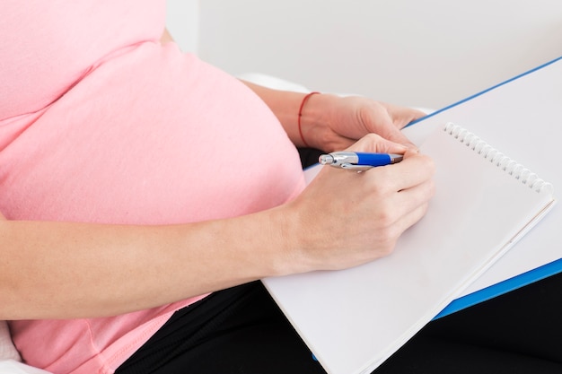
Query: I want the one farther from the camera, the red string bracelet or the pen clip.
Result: Farther: the red string bracelet
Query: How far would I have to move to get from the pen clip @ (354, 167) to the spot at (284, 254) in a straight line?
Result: Around 0.099m.
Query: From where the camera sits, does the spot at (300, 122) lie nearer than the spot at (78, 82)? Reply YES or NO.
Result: NO
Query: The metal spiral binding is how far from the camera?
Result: That's 0.875m.
